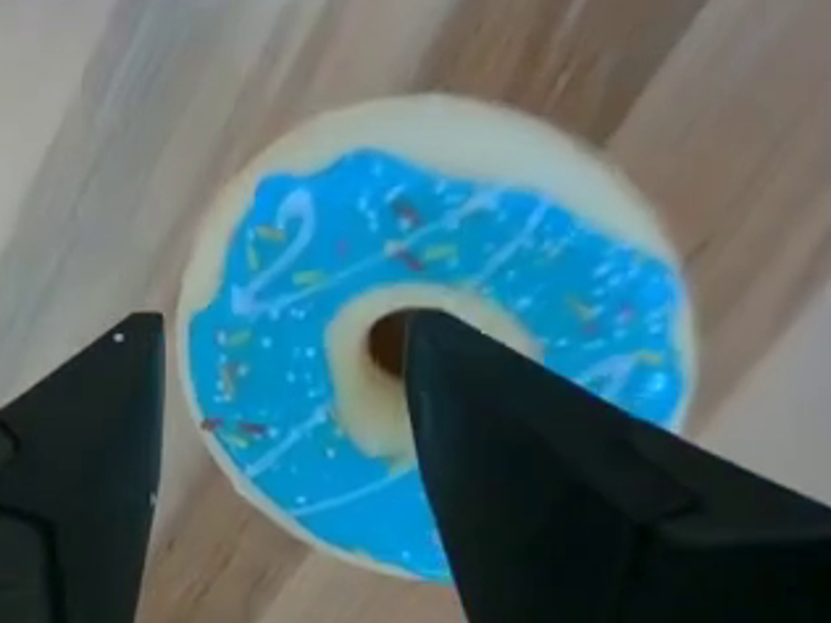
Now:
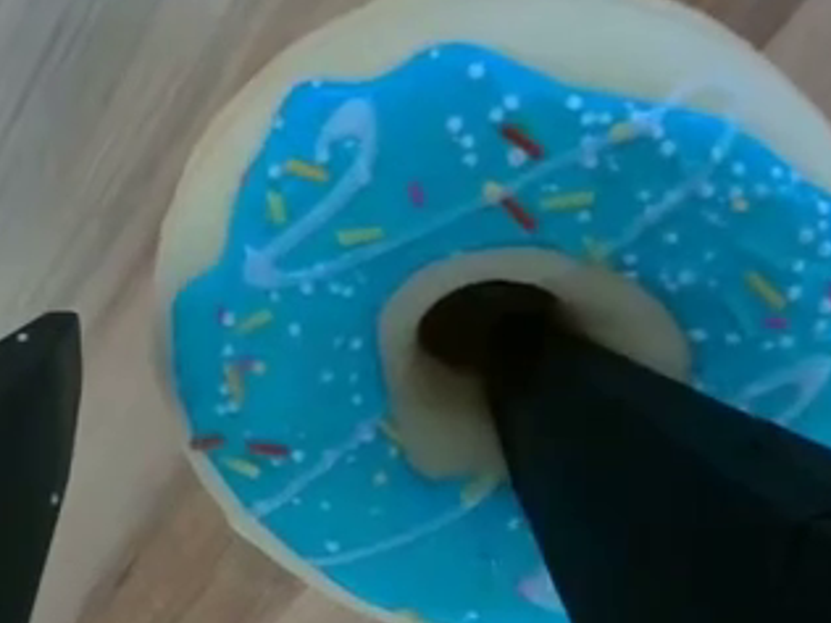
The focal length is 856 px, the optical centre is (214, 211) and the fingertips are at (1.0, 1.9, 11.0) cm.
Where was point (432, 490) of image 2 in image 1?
[376, 461]
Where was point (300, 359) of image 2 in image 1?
[271, 364]
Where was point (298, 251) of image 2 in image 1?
[268, 288]
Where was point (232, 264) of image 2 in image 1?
[224, 298]
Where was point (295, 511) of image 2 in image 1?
[274, 474]
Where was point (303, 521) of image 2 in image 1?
[280, 482]
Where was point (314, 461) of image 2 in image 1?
[284, 436]
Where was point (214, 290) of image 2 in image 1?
[212, 317]
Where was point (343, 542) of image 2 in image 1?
[308, 497]
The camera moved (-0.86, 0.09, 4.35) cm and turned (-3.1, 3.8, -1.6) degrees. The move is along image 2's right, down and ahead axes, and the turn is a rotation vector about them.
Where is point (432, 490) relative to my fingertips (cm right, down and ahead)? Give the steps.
Same point in image 1: (376, 461)
Lens distortion: small
Without the rotation = (376, 461) rotated by (3.1, -3.8, 1.6) degrees = (310, 413)
Parallax in x = 310 - 432 = -122 px
Pixels from centre = 310 - 214 = 96 px
Depth = (focal length · move right - pixels from centre · move ahead) / parallax = (856 · (-0.86) - 96 · 4.35) / (-122) = (-736.16 - 417.6) / (-122) = -1153.76 / (-122) = 9.5 cm
Right of the camera = (x - centre x) · depth / focal length = (432 - 214) · 9.5 / 856 = 2.4 cm
Down from the camera = (y - centre y) · depth / focal length = (490 - 211) · 9.5 / 856 = 3.1 cm
Offset = (right, down, depth) - fingertips = (2.4, 3.1, 9.5) - (1.0, 1.9, 11.0) = (1.4, 1.2, -1.5) cm
Would the fingertips close on that exact spot? yes
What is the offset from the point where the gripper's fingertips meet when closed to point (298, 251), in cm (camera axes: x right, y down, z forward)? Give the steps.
Same point in image 1: (268, 288)
Lens distortion: small
Without the rotation = (268, 288) rotated by (3.1, -3.8, 1.6) degrees = (210, 242)
Parallax in x = 210 - 298 = -88 px
Pixels from centre = 210 - 214 = -4 px
Depth = (focal length · move right - pixels from centre · move ahead) / parallax = (856 · (-0.86) - (-4) · 4.35) / (-88) = (-736.16 - (-17.4)) / (-88) = -718.76 / (-88) = 8.2 cm
Right of the camera = (x - centre x) · depth / focal length = (298 - 214) · 8.2 / 856 = 0.8 cm
Down from the camera = (y - centre y) · depth / focal length = (251 - 211) · 8.2 / 856 = 0.4 cm
Offset = (right, down, depth) - fingertips = (0.8, 0.4, 8.2) - (1.0, 1.9, 11.0) = (-0.2, -1.5, -2.8) cm
Would the fingertips close on that exact spot? no
